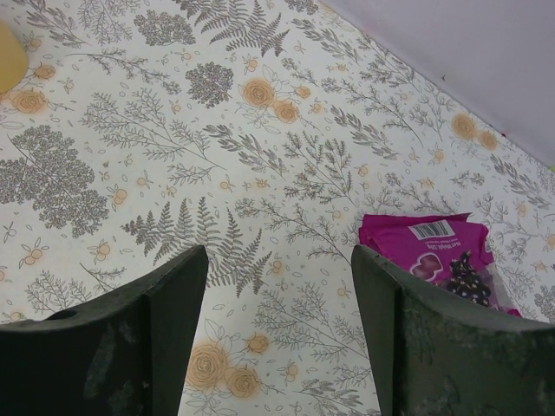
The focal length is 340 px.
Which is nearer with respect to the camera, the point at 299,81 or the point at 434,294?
the point at 434,294

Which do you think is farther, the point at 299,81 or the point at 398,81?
the point at 398,81

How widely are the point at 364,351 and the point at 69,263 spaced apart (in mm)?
318

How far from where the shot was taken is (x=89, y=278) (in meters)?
0.33

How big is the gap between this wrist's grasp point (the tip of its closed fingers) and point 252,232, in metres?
0.23

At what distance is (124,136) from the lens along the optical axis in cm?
37.2

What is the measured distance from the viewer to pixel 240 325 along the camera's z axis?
349mm

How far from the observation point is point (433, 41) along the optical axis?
17.85 inches

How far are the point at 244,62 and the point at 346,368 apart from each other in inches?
14.95

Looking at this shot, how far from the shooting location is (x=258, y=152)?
40.1cm

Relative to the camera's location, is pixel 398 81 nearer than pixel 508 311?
No

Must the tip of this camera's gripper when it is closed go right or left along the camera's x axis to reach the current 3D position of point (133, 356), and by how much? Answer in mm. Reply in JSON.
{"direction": "left", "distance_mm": 32}

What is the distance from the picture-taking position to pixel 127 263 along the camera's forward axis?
1.120ft

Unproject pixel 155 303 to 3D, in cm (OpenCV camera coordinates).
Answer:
(-3.4, 2.5, 9.1)

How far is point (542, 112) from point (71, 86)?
1.926 ft

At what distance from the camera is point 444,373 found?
6.7cm

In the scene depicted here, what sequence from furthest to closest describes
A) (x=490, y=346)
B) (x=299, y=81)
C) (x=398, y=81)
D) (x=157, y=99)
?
(x=398, y=81) > (x=299, y=81) > (x=157, y=99) > (x=490, y=346)

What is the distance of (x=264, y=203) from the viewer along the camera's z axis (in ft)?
1.27

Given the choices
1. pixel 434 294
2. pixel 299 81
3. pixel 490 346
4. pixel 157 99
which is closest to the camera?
pixel 490 346

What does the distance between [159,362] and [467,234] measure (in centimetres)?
35.2

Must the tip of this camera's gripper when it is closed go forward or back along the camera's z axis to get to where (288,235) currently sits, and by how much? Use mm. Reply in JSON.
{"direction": "forward", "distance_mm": 234}

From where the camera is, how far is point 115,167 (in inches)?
14.25

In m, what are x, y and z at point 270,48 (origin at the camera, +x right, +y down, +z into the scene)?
(-0.014, -0.212, 0.440)

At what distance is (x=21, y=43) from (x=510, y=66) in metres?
0.58

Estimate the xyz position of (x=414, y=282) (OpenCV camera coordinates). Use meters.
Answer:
(0.039, 0.021, 0.100)

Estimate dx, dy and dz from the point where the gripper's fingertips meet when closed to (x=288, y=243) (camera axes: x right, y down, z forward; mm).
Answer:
(10, 16, 232)
